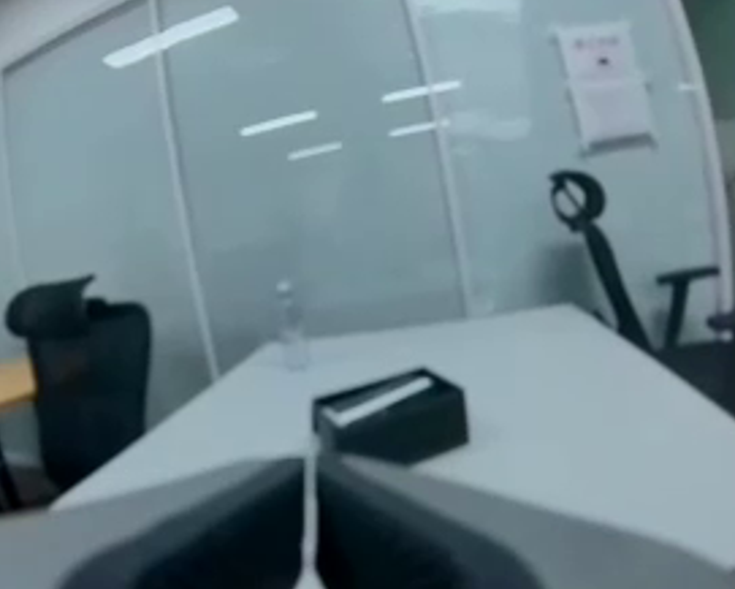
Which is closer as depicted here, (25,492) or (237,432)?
(237,432)

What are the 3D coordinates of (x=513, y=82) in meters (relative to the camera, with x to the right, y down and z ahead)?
(0.569, -0.782, 1.401)

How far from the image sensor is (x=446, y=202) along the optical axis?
150.0cm

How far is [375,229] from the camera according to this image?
5.067 ft

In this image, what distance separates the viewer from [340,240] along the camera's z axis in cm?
156.7

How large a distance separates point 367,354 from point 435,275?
0.56 meters

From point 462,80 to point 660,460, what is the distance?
1396 mm

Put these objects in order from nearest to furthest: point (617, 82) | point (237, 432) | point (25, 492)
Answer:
point (237, 432) → point (617, 82) → point (25, 492)

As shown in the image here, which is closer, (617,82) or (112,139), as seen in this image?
(617,82)

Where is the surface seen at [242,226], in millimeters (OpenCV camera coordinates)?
(-511, -279, 1602)

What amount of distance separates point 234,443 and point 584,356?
2.335ft

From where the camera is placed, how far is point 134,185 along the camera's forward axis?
64.03 inches

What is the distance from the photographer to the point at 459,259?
1.53 metres

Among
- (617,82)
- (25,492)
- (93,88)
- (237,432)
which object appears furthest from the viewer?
(25,492)

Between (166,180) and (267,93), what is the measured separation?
587 mm

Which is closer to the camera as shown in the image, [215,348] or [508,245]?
[508,245]

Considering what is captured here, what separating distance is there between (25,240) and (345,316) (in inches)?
71.53

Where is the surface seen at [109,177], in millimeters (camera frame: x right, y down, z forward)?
(-1207, -546, 1632)

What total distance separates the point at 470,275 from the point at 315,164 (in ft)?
2.40

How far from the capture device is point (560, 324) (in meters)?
1.06

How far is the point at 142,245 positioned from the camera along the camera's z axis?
5.470ft

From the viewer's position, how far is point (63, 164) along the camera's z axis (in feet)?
5.42

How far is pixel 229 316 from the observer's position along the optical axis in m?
1.67
